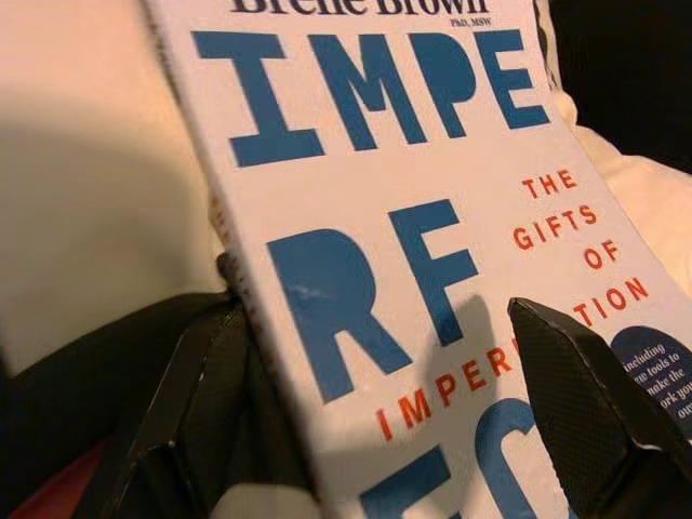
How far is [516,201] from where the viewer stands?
14.7 cm

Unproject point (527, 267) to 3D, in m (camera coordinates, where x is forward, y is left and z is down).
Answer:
(0.139, -0.057, 0.004)

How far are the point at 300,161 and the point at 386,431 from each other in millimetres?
69

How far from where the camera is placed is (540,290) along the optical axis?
0.138 meters

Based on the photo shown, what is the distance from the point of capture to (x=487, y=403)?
0.389 ft

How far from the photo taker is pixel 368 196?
0.120 metres

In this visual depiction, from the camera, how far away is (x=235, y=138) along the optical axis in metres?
0.105

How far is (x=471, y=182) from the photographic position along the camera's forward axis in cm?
14.0

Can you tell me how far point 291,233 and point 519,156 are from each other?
0.094 meters

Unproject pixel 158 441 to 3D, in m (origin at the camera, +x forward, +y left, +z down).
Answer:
(0.064, 0.027, 0.027)

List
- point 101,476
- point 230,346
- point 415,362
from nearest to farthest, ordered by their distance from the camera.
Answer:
point 101,476
point 230,346
point 415,362

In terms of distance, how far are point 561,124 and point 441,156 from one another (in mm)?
67

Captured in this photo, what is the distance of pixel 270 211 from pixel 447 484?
7.9 centimetres

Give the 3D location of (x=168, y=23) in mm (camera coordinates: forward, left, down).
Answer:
(103, 42, -55)

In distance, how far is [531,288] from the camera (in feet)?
0.449

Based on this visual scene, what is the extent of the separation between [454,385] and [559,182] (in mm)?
90

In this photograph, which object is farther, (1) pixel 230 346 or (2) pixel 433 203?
(2) pixel 433 203

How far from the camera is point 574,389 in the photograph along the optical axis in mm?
80

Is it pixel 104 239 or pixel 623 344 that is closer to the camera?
pixel 104 239

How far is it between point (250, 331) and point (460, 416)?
5.8cm

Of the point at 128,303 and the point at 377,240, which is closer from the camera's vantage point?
the point at 128,303

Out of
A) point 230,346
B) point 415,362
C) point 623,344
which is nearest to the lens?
point 230,346

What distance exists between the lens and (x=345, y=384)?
0.331 ft
